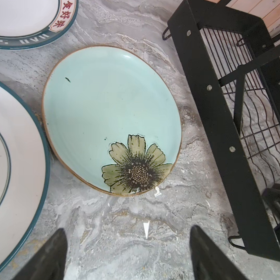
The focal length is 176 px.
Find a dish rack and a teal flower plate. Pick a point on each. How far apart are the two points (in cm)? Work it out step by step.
Dish rack: pixel (219, 115), depth ≈ 27.5 cm
Teal flower plate: pixel (113, 110), depth ≈ 25.5 cm
Offset across the image ≈ 16.4 cm
Depth offset = 27.5 - 25.5 = 2.0 cm
Total distance = √(offset across the image² + depth offset²) = √(16.4² + 2.0²) = 16.5 cm
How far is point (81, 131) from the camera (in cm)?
22.3
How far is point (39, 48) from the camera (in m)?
0.23
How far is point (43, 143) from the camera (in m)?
0.19
